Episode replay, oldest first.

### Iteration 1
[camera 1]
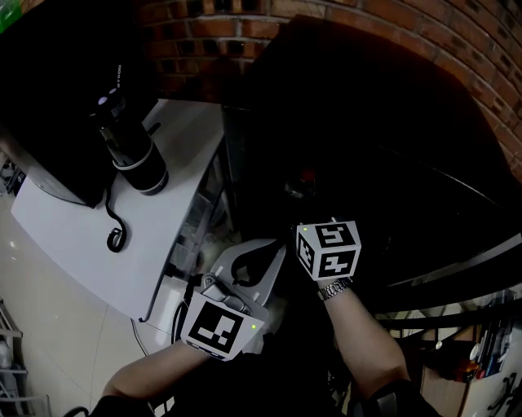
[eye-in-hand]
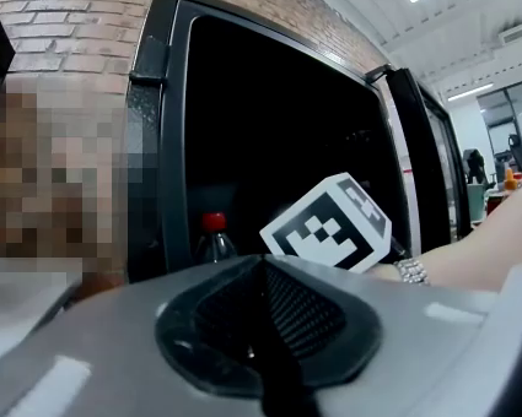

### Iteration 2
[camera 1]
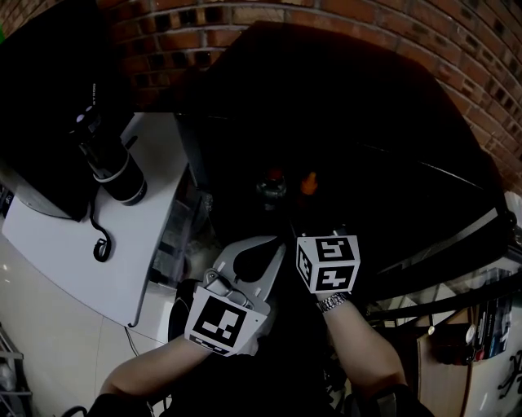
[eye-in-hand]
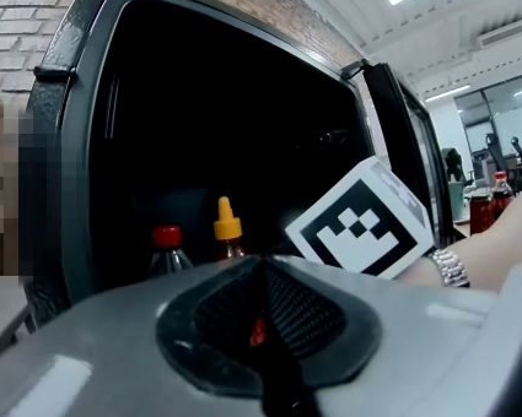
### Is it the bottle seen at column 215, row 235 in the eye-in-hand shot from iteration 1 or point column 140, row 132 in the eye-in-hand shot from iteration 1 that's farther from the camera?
The bottle seen at column 215, row 235 in the eye-in-hand shot from iteration 1

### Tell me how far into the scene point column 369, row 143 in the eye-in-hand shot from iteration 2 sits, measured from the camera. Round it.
25 cm

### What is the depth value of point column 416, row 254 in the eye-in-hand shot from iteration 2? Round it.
10 cm

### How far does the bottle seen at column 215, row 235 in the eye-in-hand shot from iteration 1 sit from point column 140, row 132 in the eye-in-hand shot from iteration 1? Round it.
16 cm

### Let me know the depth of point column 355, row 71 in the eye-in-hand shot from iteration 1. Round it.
22 cm

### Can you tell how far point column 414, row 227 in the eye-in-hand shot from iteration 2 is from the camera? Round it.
10 cm

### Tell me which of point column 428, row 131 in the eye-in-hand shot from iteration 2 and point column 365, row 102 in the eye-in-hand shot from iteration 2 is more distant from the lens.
Point column 428, row 131 in the eye-in-hand shot from iteration 2

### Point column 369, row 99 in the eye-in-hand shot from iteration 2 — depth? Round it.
25 cm

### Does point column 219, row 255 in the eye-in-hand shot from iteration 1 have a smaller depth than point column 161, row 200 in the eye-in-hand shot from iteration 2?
Yep

